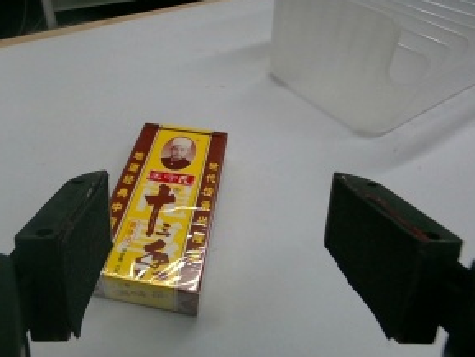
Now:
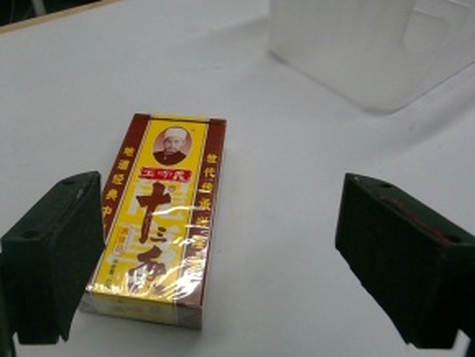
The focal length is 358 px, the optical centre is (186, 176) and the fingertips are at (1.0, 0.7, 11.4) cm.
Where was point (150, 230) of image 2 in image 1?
[156, 225]
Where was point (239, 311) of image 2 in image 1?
[231, 302]
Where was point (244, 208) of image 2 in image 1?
[240, 212]
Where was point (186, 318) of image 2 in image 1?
[184, 303]
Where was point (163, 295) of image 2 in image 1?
[165, 281]
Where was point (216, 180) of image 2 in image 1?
[216, 185]
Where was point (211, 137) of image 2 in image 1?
[213, 147]
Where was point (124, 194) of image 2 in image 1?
[133, 193]
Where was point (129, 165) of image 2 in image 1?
[138, 168]
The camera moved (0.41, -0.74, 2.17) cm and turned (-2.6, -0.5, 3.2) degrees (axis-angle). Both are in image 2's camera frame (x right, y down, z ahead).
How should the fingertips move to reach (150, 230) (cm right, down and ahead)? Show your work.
Match in image 1: (156, 225)
Lens distortion: small
With the camera's turn undone = (156, 225) rotated by (2.6, 0.5, -3.2) degrees = (162, 210)
Parallax in y = 210 − 230 = -20 px
Pixels from centre = 210 − 176 = 34 px
Depth = (focal length × move down − pixels from centre × move ahead) / parallax = (358 × (-0.74) − 34 × 2.17) / (-20) = (-264.92 − 73.78) / (-20) = -338.7 / (-20) = 16.9 cm
Right of the camera = (x − centre x) × depth / focal length = (150 − 186) × 16.9 / 358 = -1.7 cm
Down from the camera = (y − centre y) × depth / focal length = (230 − 176) × 16.9 / 358 = 2.5 cm
From the fingertips = (right, down, depth) − fingertips = (-1.7, 2.5, 16.9) − (1.0, 0.7, 11.4) = (-2.7, 1.8, 5.5) cm
Is that point where the fingertips would close? no
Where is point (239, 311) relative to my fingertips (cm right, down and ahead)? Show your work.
Match in image 1: (231, 302)
Lens distortion: small
With the camera's turn undone = (231, 302) rotated by (2.6, 0.5, -3.2) degrees = (240, 281)
Parallax in y = 281 − 311 = -30 px
Pixels from centre = 281 − 176 = 105 px
Depth = (focal length × move down − pixels from centre × move ahead) / parallax = (358 × (-0.74) − 105 × 2.17) / (-30) = (-264.92 − 227.85) / (-30) = -492.77 / (-30) = 16.4 cm
Right of the camera = (x − centre x) × depth / focal length = (239 − 186) × 16.4 / 358 = 2.4 cm
Down from the camera = (y − centre y) × depth / focal length = (311 − 176) × 16.4 / 358 = 6.2 cm
From the fingertips = (right, down, depth) − fingertips = (2.4, 6.2, 16.4) − (1.0, 0.7, 11.4) = (1.4, 5.5, 5.0) cm
Is that point where the fingertips would close? no
